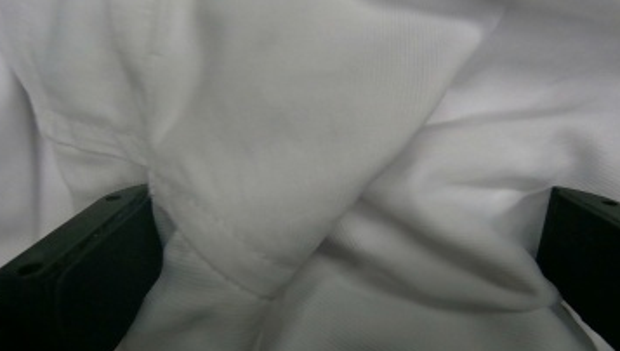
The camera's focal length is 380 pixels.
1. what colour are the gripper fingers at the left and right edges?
black
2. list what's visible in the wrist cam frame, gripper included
crumpled white fabric, two dark gripper fingers
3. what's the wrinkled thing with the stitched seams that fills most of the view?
a piece of cloth, likely a garment
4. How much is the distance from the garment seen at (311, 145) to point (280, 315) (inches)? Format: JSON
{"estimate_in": 1.8}
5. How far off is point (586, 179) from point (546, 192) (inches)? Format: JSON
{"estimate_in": 0.4}
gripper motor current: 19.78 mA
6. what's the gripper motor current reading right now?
The gripper motor current is 19.78 mA.
